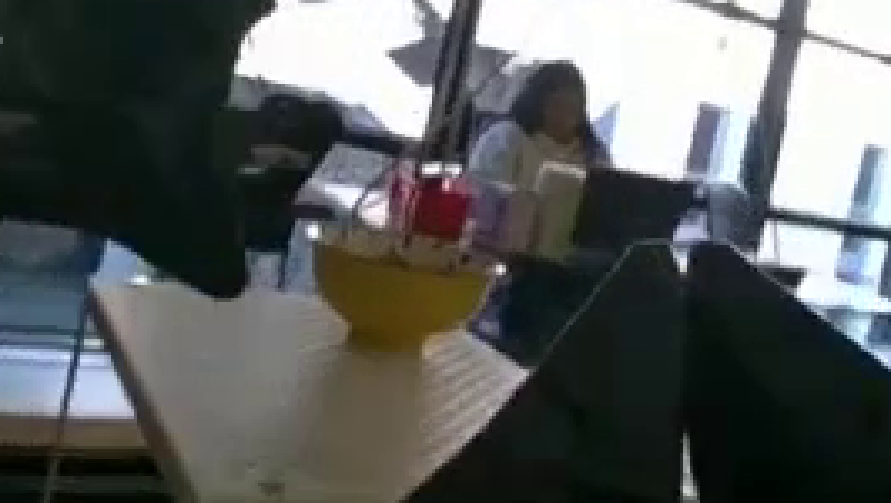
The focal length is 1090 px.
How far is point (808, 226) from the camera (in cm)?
434.6
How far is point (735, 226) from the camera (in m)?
4.193
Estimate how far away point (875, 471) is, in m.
0.063
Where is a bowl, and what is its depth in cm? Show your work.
Location: (406, 300)
Edge pixels: (318, 286), (481, 305)
Span in pixels = √((481 − 318)² + (305 − 286)²) = 164 px
Actual span ≈ 9.5 cm
Depth = focal length × actual span ÷ span in pixels = 1090 × 9.5 ÷ 164 = 63.1 cm
